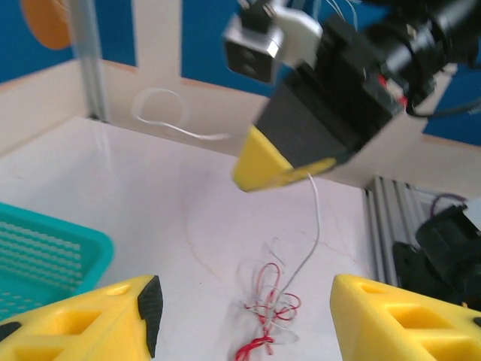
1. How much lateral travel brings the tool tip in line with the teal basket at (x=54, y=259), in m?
left by 0.22 m
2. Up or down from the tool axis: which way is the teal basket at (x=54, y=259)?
down
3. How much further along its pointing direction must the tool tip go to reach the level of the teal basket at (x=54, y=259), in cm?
20 cm
